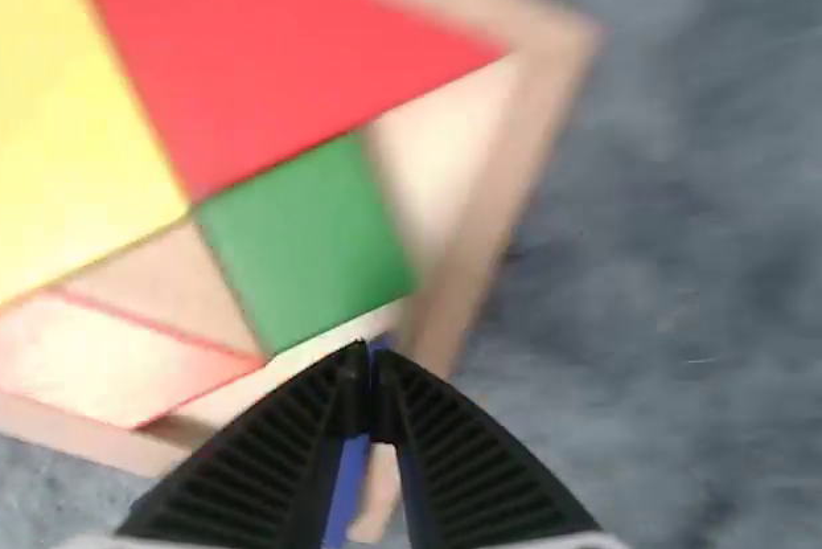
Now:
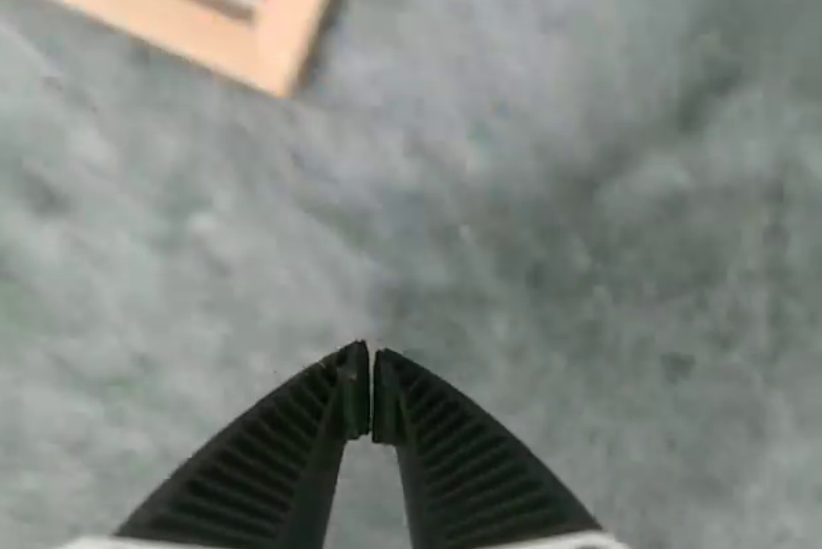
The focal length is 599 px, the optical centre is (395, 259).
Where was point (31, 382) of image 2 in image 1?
out of view
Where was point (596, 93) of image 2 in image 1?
[623, 509]
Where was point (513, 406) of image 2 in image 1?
out of view
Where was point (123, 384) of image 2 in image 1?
out of view
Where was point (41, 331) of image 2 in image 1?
out of view
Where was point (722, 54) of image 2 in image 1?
[720, 476]
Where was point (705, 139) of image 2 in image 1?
[714, 538]
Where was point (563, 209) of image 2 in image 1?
out of view
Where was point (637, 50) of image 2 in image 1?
[652, 477]
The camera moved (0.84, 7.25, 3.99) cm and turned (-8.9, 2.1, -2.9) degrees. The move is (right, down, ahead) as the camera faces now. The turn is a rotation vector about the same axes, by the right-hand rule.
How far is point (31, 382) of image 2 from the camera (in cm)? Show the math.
Same point in image 1: out of view, so can't triangulate
Depth by eye ≈ 13.4 cm
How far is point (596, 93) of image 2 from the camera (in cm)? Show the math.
Same point in image 1: (623, 509)
Lens distortion: small
Without the rotation = (623, 509) rotated by (8.9, -2.1, 2.9) degrees = (578, 413)
Parallax in y = 413 - 93 = 320 px
Pixels from centre = 413 - 259 = 154 px
Depth = (focal length * move down - pixels from centre * move ahead) / parallax = (599 * 7.25 - 154 * 3.99) / 320 = (4342.75 - 614.46) / 320 = 3728.29 / 320 = 11.7 cm
